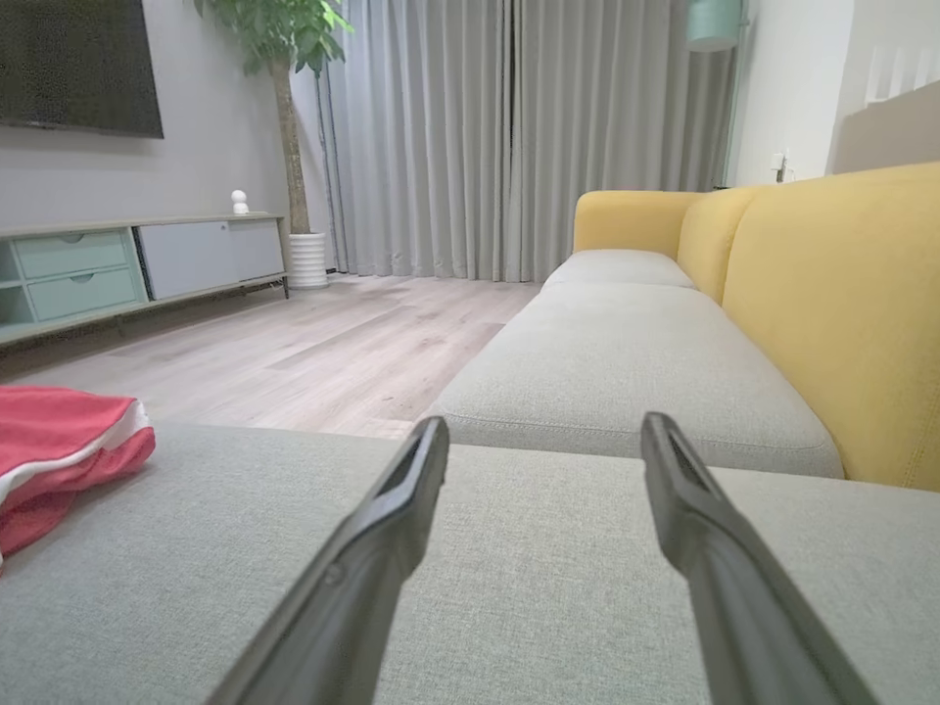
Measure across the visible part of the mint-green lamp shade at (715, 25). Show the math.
Actual size ≈ 27.8 cm
Endpoints: (687, 25), (739, 25)
Size in pixels = 739 − 687 = 52 px
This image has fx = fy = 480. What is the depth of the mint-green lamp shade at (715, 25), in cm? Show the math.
Depth = focal length × actual size / size in pixels = 480 × 27.8 / 52 = 256.6 cm
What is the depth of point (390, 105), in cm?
350.9
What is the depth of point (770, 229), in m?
1.128
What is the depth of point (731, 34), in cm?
260.8
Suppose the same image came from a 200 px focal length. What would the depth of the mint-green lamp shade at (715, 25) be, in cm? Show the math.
Depth = focal length × actual size / size in pixels = 200 × 27.8 / 52 = 106.9 cm
